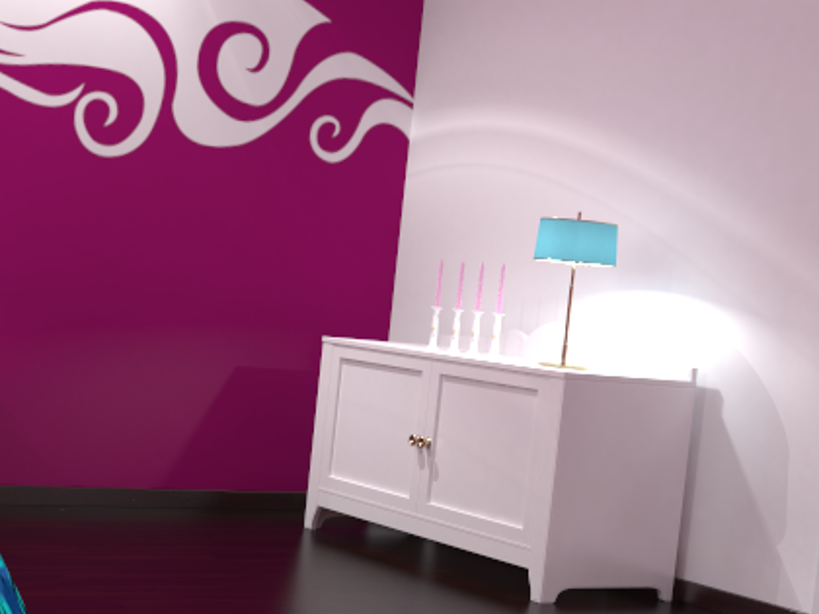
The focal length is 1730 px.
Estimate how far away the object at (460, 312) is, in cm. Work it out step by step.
Edges: (477, 265), (477, 355)
True size ≈ 27.5 cm
Size in pixels = 355 - 265 = 90 px
Depth = focal length · true size / size in pixels = 1730 · 27.5 / 90 = 528.6 cm
